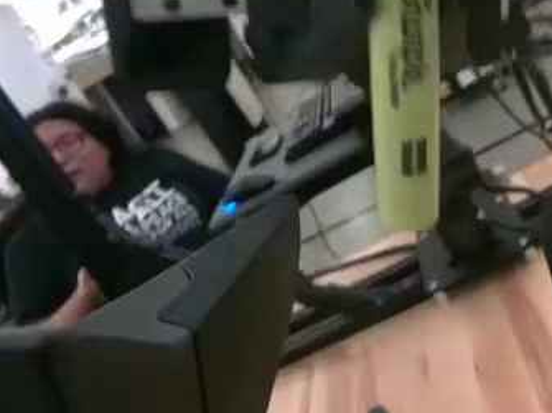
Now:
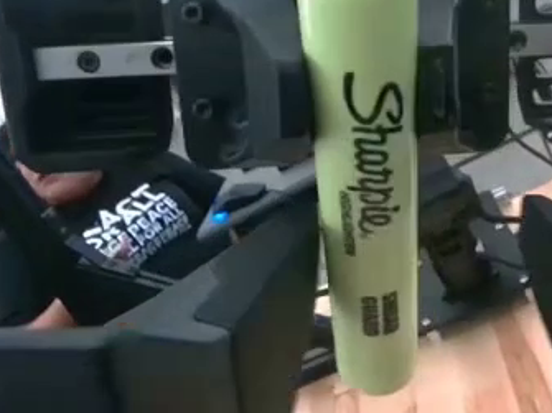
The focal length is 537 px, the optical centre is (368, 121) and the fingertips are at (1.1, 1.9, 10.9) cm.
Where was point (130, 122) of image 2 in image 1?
[198, 53]
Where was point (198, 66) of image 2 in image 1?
out of view
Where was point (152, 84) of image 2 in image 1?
[215, 21]
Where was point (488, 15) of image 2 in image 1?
out of view
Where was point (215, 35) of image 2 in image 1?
out of view
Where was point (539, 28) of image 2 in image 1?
out of view
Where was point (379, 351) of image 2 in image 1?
[412, 192]
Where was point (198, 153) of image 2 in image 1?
[262, 68]
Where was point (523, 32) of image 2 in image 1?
out of view
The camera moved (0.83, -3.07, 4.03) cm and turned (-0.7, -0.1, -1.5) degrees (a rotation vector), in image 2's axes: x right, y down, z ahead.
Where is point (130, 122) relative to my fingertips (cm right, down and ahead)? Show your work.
Same point in image 1: (198, 53)
Lens distortion: small
Corrected for the turn = (198, 53) rotated by (0.7, 0.1, 1.5) degrees = (201, 42)
Shift in y = 42 - 122 = -80 px
Pixels from centre = 42 - 121 = -79 px
Depth = (focal length * move down - pixels from centre * move ahead) / shift = (537 * (-3.07) - (-79) * 4.03) / (-80) = (-1648.59 - (-318.37)) / (-80) = -1330.22 / (-80) = 16.6 cm
Right of the camera = (x - centre x) * depth / focal length = (130 - 368) * 16.6 / 537 = -7.4 cm
Down from the camera = (y - centre y) * depth / focal length = (122 - 121) * 16.6 / 537 = 0.0 cm
Offset = (right, down, depth) - fingertips = (-7.4, 0.0, 16.6) - (1.1, 1.9, 10.9) = (-8.5, -1.9, 5.7) cm
Between the fingers? no
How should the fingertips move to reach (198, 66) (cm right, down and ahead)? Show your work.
Same point in image 1: out of view, so can't triangulate
Estimated depth: about 13.7 cm
Right of the camera = (x - centre x) * depth / focal length = (198 - 368) * 13.7 / 537 = -4.3 cm
Down from the camera = (y - centre y) * depth / focal length = (66 - 121) * 13.7 / 537 = -1.4 cm
Offset = (right, down, depth) - fingertips = (-4.3, -1.4, 13.7) - (1.1, 1.9, 10.9) = (-5.4, -3.3, 2.8) cm
Between the fingers? no
